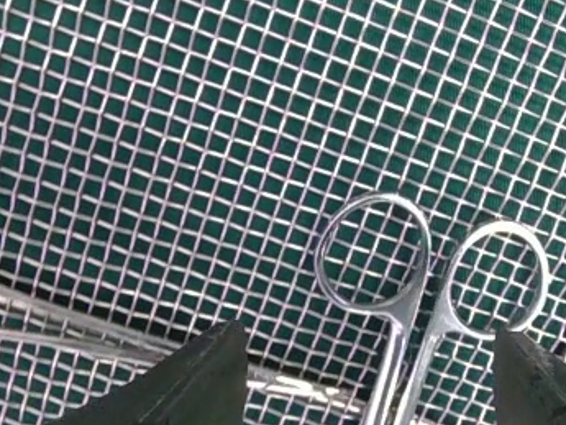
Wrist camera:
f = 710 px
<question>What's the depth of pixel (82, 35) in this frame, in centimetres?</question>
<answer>16.5 centimetres</answer>
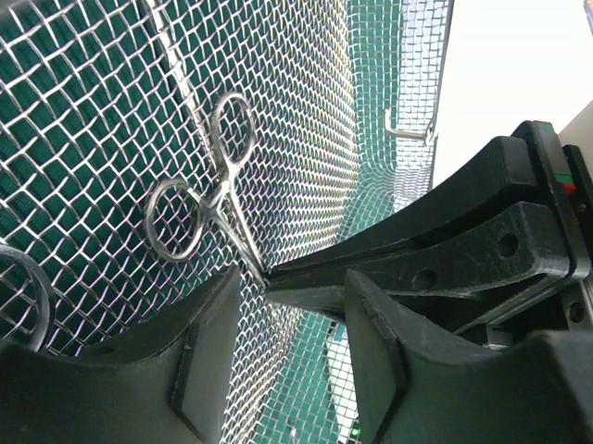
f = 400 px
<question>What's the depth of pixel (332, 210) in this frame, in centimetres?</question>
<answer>30.6 centimetres</answer>
